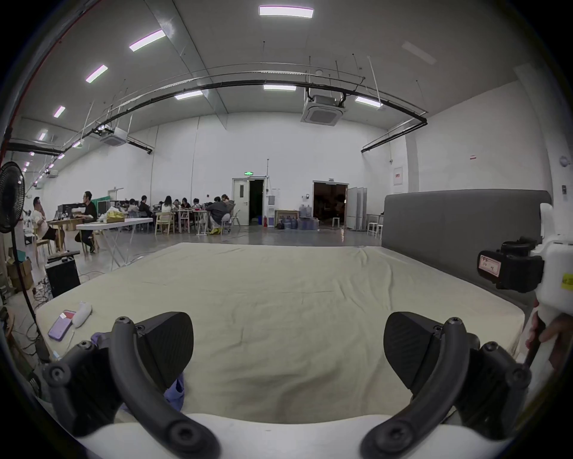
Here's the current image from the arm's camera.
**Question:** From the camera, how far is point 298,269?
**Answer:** I'd estimate 916 millimeters.

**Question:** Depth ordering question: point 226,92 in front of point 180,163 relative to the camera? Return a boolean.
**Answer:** True

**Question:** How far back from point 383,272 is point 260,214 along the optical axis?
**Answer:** 6580 millimeters farther.

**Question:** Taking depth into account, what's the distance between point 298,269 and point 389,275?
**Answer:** Approximately 506 millimeters.

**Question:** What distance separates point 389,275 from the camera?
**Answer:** About 793 millimeters from the camera.

